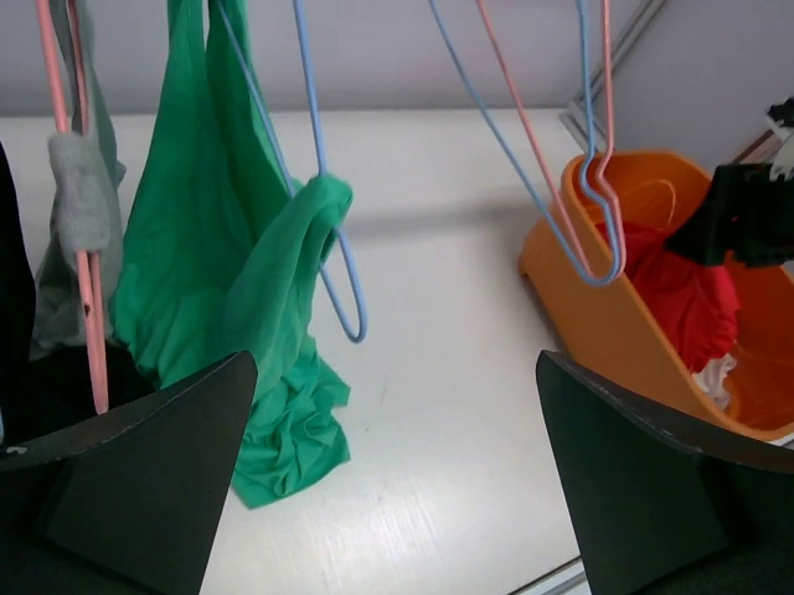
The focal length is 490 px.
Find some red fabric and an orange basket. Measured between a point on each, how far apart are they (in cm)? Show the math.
Red fabric: pixel (690, 298), depth ~ 55.9 cm
Orange basket: pixel (611, 334), depth ~ 56.4 cm
Gap across the image ~ 10.0 cm
Depth gap = 56.4 - 55.9 = 0.5 cm
Straight-line distance = sqrt(gap across the image**2 + depth gap**2) = sqrt(10.0**2 + 0.5**2) = 10.0 cm
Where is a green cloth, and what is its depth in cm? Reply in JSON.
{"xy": [225, 254], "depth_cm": 44.4}
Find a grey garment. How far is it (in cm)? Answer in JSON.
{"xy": [87, 211], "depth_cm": 19.6}
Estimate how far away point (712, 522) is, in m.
0.067
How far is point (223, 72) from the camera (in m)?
0.356
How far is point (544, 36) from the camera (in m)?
0.838
